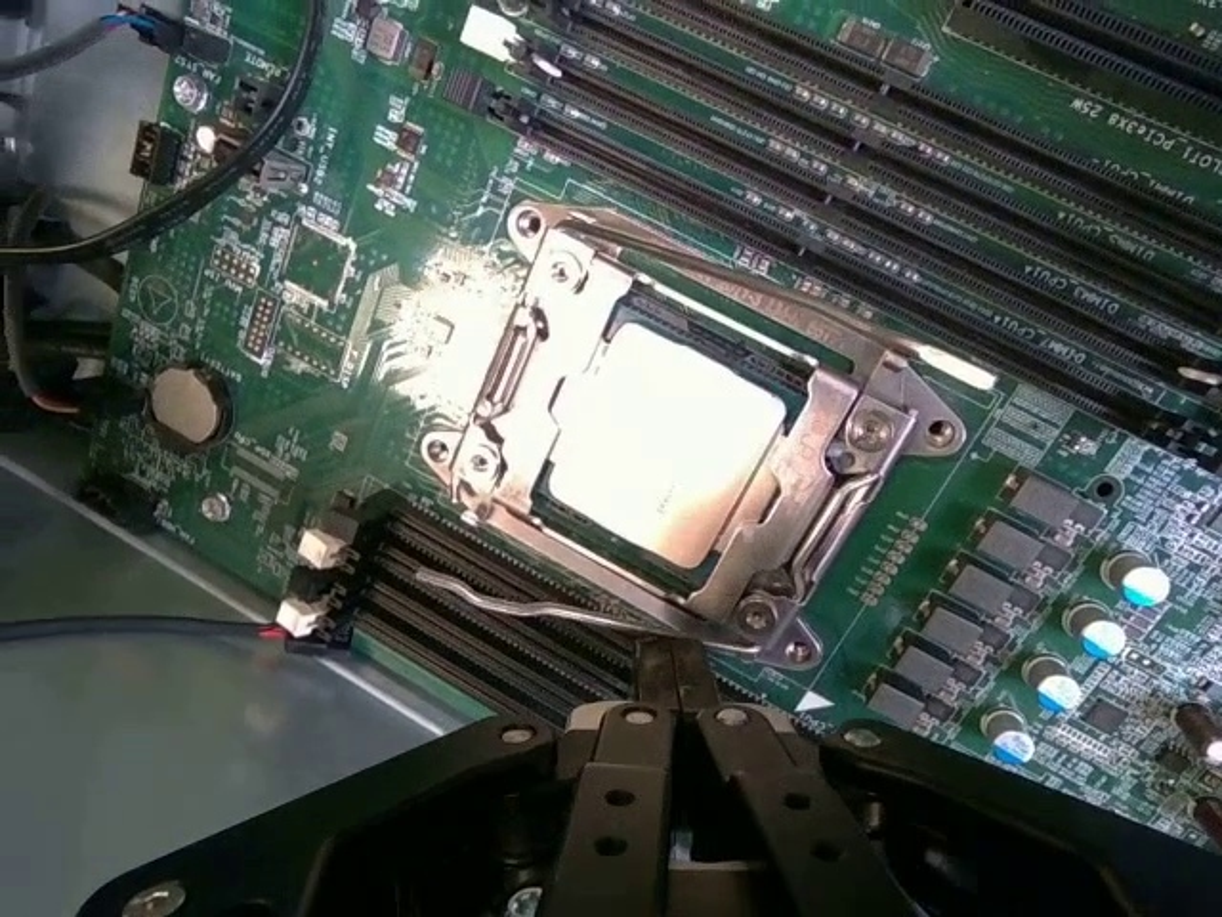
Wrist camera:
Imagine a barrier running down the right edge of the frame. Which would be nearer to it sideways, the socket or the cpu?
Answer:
the socket
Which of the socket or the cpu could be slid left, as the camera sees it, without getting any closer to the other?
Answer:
the cpu
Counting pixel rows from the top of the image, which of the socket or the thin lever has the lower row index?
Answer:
the socket
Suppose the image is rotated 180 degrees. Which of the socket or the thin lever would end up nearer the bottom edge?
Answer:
the socket
